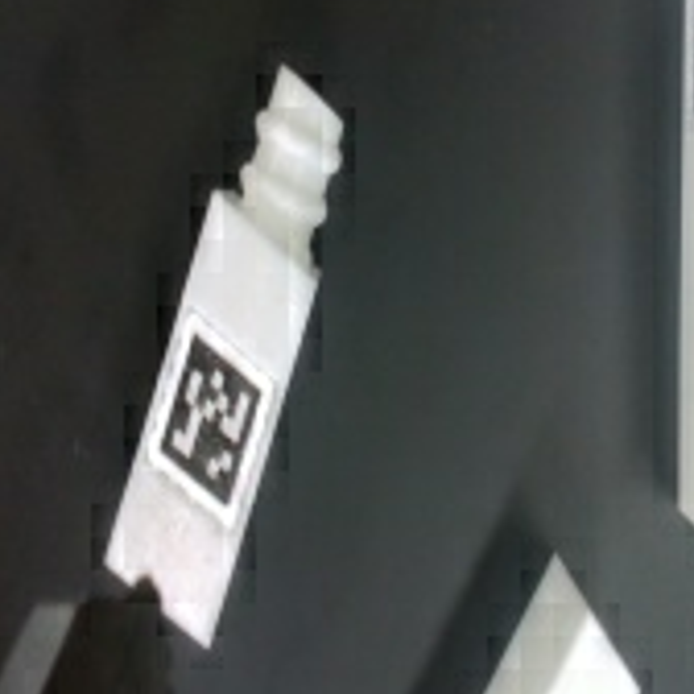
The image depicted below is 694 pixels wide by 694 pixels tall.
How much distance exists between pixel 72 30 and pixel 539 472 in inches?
6.31

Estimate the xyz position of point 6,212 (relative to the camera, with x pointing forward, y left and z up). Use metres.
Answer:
(0.200, 0.100, 0.022)

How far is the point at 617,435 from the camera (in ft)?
0.670

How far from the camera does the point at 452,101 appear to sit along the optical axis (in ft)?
0.647

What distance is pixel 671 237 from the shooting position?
7.87 inches

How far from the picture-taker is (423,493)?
0.206 metres

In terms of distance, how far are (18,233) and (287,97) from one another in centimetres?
8.6

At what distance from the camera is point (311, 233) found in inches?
7.88

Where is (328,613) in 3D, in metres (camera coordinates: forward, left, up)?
(0.209, 0.006, -0.047)

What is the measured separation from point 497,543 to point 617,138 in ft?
0.266

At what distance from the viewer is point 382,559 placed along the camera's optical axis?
207 millimetres

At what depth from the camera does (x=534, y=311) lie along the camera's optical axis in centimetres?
20.2

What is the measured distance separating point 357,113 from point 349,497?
0.221 ft

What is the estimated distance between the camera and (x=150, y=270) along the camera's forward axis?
0.660ft

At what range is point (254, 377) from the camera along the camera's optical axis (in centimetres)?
17.3

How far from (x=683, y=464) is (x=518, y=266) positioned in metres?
0.063

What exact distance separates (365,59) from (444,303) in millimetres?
49

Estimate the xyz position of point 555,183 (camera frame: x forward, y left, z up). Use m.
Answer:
(0.199, -0.065, 0.029)
